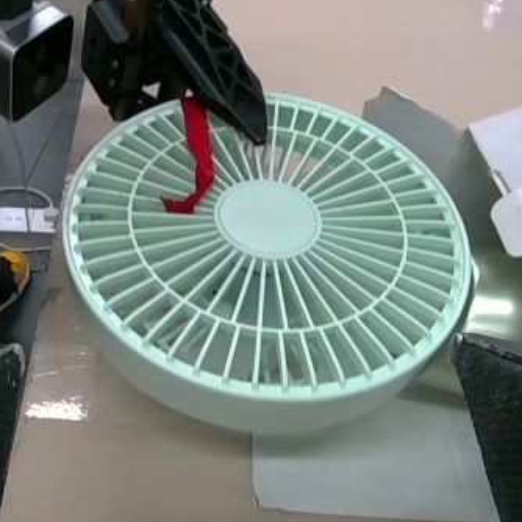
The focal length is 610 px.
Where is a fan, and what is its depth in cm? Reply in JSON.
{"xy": [269, 255], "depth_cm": 21.4}
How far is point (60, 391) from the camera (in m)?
0.254
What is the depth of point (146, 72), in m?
0.276
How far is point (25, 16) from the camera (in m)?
0.251
